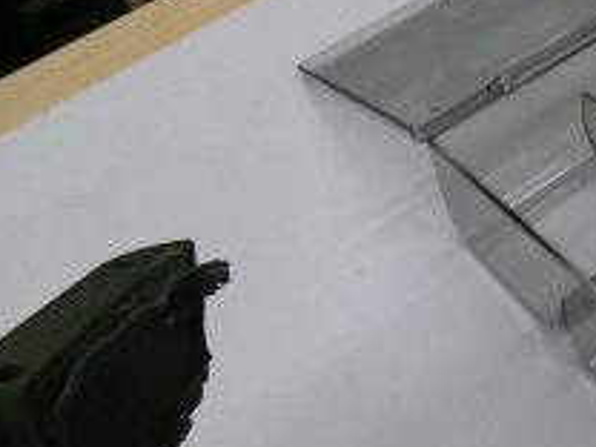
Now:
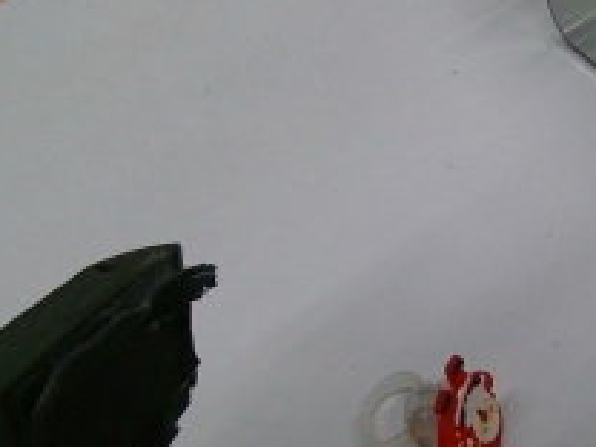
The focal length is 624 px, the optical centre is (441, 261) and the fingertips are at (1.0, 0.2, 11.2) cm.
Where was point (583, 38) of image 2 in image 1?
[481, 244]
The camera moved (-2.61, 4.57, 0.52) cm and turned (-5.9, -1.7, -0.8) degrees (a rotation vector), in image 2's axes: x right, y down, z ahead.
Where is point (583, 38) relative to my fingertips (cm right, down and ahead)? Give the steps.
Match in image 1: (481, 244)
Lens distortion: small
Without the rotation = (481, 244) rotated by (5.9, 1.7, 0.8) degrees = (501, 180)
Shift in y = 180 - 38 = 142 px
Pixels from centre = 180 - 261 = -81 px
Depth = (focal length × move down - pixels from centre × move ahead) / shift = (624 × 4.57 - (-81) × 0.52) / 142 = (2851.68 - (-42.12)) / 142 = 2893.8 / 142 = 20.4 cm
Right of the camera = (x - centre x) × depth / focal length = (583 - 441) × 20.4 / 624 = 4.6 cm
Down from the camera = (y - centre y) × depth / focal length = (38 - 261) × 20.4 / 624 = -7.3 cm
Offset = (right, down, depth) - fingertips = (4.6, -7.3, 20.4) - (1.0, 0.2, 11.2) = (3.6, -7.5, 9.2) cm
Between the fingers? no
